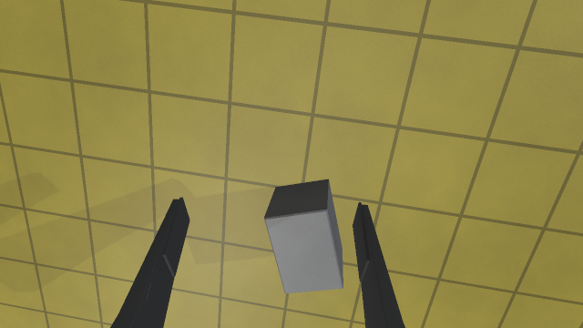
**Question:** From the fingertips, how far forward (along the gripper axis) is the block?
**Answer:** Approximately 9 millimetres

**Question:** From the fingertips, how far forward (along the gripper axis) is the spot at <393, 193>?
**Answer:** Approximately 39 millimetres

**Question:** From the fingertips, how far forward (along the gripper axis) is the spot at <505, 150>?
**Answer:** Approximately 45 millimetres

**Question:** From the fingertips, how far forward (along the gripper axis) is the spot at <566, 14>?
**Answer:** Approximately 69 millimetres

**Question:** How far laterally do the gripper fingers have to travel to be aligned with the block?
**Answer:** 14 millimetres to the right

